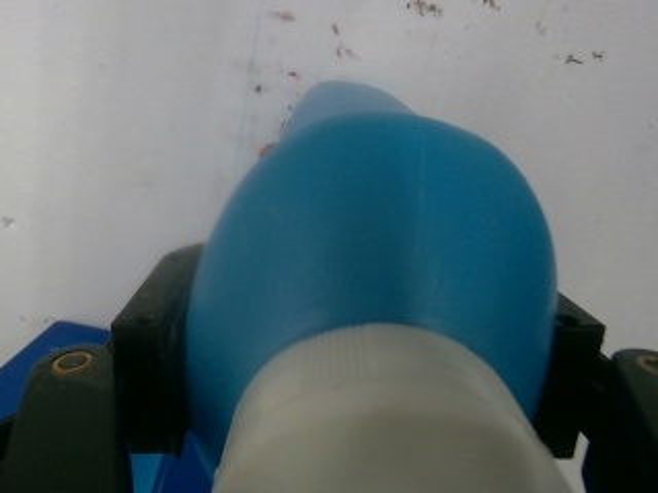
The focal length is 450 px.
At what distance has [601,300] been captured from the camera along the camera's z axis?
0.812 ft

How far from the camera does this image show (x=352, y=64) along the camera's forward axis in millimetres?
201

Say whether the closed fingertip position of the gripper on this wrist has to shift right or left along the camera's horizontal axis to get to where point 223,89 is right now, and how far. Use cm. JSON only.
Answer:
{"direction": "left", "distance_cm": 4.8}

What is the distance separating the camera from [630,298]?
24.8 cm

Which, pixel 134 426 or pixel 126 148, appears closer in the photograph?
pixel 134 426

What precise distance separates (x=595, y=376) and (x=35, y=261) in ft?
0.84

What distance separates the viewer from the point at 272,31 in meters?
0.20

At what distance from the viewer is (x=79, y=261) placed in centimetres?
23.1

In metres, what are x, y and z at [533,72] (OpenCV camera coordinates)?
(0.090, -0.077, 0.205)

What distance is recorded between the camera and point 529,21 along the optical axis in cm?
19.8

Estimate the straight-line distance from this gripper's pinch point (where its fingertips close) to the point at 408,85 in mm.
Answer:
127

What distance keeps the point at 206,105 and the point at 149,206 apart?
59 millimetres

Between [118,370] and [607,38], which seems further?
[607,38]

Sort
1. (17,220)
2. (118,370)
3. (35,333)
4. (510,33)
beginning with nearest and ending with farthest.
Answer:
1. (118,370)
2. (510,33)
3. (17,220)
4. (35,333)

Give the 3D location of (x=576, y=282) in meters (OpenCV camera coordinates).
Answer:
(0.128, 0.019, 0.243)

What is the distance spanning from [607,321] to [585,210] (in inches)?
2.61

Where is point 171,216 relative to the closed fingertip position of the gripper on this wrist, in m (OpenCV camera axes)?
(-0.080, -0.023, 0.109)

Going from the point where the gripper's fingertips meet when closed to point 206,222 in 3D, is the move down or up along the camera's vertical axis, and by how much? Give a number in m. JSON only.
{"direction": "up", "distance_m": 0.020}

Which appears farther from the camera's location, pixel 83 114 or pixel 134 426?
pixel 83 114

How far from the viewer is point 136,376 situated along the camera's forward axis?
71mm

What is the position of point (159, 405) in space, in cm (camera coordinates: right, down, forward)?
(-2.8, 2.7, 7.2)

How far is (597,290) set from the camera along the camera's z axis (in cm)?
24.5

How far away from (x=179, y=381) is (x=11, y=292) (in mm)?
224

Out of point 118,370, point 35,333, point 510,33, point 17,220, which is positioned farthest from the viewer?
point 35,333

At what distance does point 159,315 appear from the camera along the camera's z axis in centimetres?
7.3

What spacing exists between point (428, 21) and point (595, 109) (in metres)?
0.09
